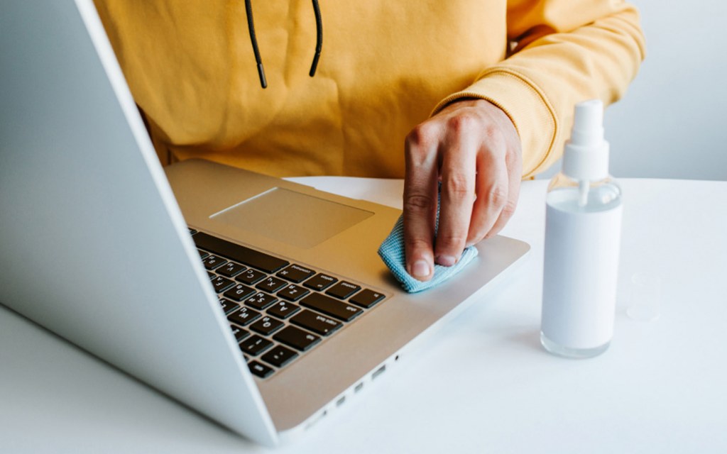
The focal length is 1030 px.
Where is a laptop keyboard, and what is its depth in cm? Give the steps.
Position in the image: (278, 302)
Endpoints: (207, 273), (343, 327)
Span in pixels = √((343 − 207)² + (327 − 273)²) = 146 px
True span ≈ 9.0 cm
Distance from the camera = focal length × true span / span in pixels = 1030 × 9.0 / 146 = 63.5 cm
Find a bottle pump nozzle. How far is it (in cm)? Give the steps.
Position in the image: (586, 147)
Endpoints: (582, 206), (591, 99)
Span in pixels = √((591 − 582)² + (206 − 99)²) = 107 px
True span ≈ 5.7 cm
Distance from the camera = focal length × true span / span in pixels = 1030 × 5.7 / 107 = 54.9 cm
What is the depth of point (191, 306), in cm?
48.9
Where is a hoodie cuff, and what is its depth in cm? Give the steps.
Position in the image: (519, 113)
Endpoints: (481, 74), (558, 156)
Span in pixels = √((558 − 481)² + (156 − 74)²) = 112 px
True span ≈ 8.8 cm
Distance from the camera = focal length × true span / span in pixels = 1030 × 8.8 / 112 = 80.9 cm
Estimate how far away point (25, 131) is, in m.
0.508
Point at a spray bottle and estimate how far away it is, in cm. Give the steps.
Position in the image: (581, 243)
Endpoints: (575, 357), (593, 99)
Span in pixels = √((593 − 575)² + (357 − 99)²) = 259 px
True span ≈ 14.4 cm
Distance from the camera = focal length × true span / span in pixels = 1030 × 14.4 / 259 = 57.3 cm
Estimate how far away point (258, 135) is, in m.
0.989
